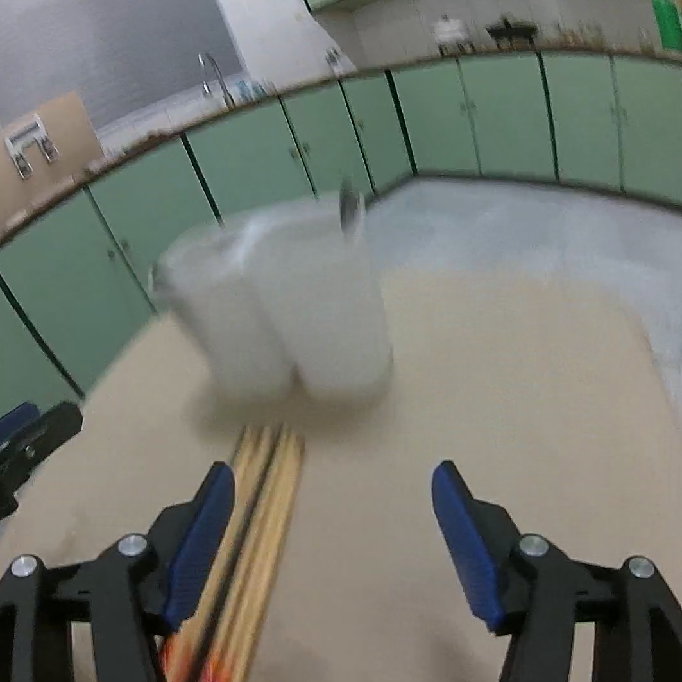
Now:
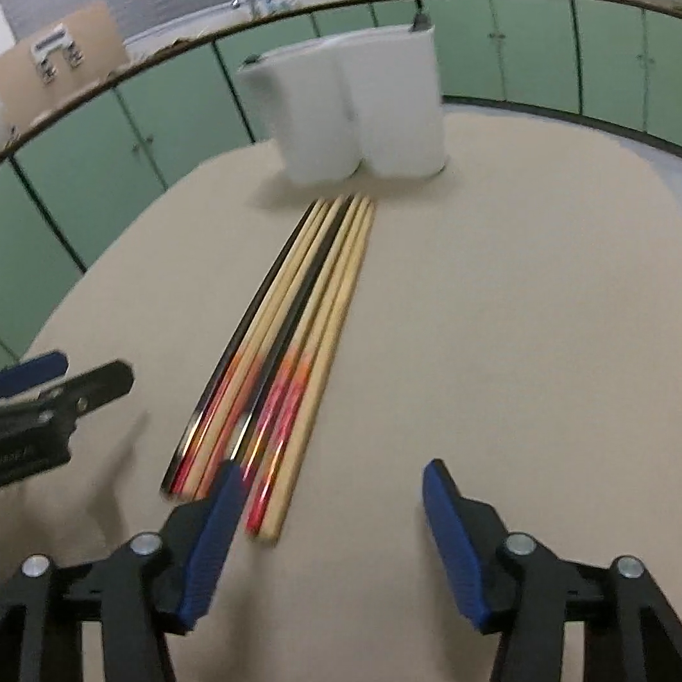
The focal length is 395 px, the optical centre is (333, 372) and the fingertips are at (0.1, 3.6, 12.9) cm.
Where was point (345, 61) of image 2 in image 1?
[260, 286]
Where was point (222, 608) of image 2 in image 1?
out of view
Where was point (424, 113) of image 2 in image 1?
[357, 323]
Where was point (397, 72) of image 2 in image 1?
[321, 291]
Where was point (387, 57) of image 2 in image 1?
[307, 279]
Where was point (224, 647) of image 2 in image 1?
out of view
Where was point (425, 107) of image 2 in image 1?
[357, 317]
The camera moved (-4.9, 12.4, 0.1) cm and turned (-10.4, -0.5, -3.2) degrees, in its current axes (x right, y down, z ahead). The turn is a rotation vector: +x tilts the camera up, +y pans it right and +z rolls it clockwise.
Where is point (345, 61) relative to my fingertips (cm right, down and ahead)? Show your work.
In image 1: (260, 286)
Lens distortion: too large to triangulate
Depth by eye ≈ 21.2 cm
Right of the camera ≈ 0.8 cm
Down from the camera ≈ -21.8 cm
Offset = (right, down, depth) - fingertips = (0.8, -21.8, 21.2) - (0.1, 3.6, 12.9) = (0.7, -25.4, 8.3) cm
Between the fingers? no
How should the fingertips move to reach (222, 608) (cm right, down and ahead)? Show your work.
In image 1: out of view, so can't triangulate
Depth by eye ≈ 12.4 cm
Right of the camera ≈ -4.1 cm
Down from the camera ≈ 8.8 cm
Offset = (right, down, depth) - fingertips = (-4.1, 8.8, 12.4) - (0.1, 3.6, 12.9) = (-4.2, 5.2, -0.5) cm
Between the fingers? no
